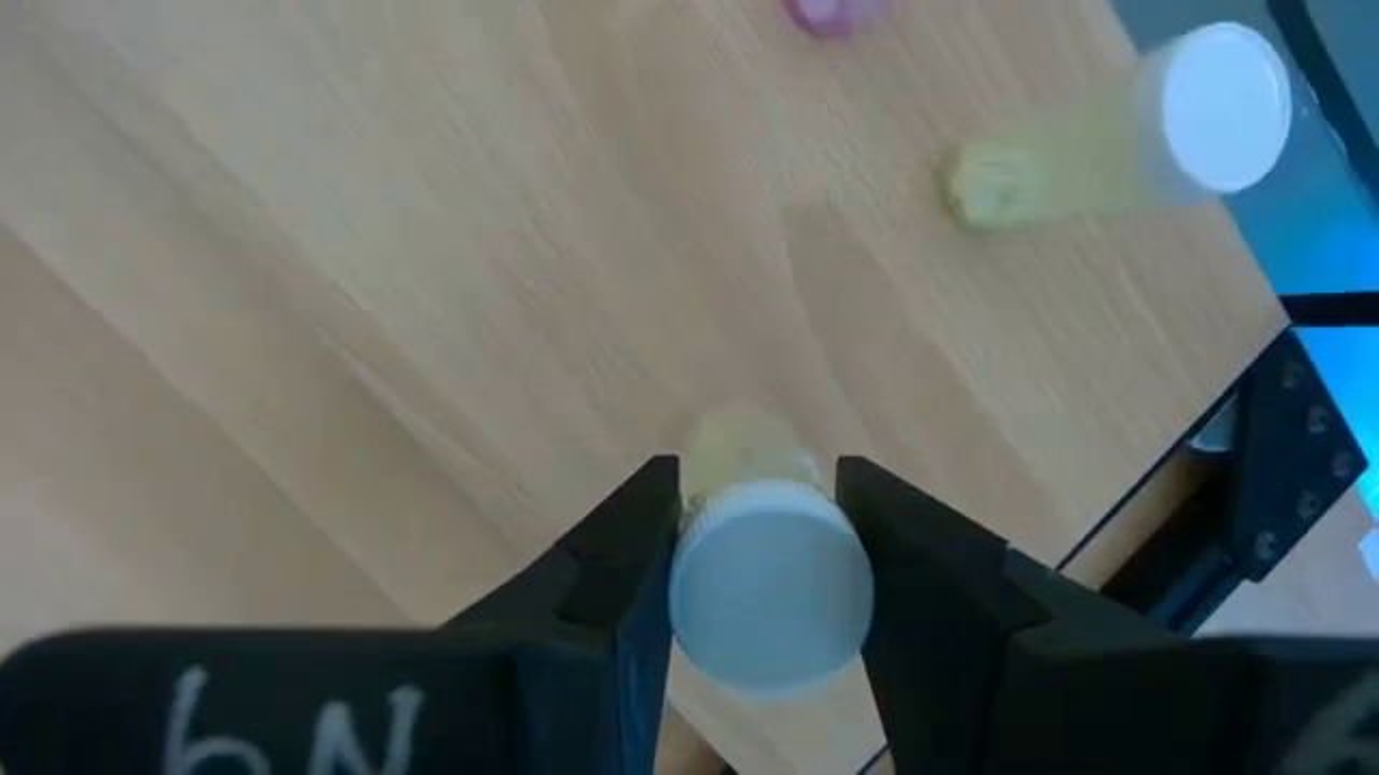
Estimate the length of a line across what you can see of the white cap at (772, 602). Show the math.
True span ≈ 2.7 cm
Opposite edges: (772, 481), (772, 696)
Span in the image = 696 - 481 = 215 px
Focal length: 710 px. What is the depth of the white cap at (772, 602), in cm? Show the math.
Depth = focal length × true span / span in the image = 710 × 2.7 / 215 = 8.9 cm
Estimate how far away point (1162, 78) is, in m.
0.106
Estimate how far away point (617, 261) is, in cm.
14.9
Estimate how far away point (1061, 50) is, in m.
0.167
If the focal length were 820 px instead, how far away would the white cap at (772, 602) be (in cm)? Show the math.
Depth = focal length × true span / span in the image = 820 × 2.7 / 215 = 10.3 cm
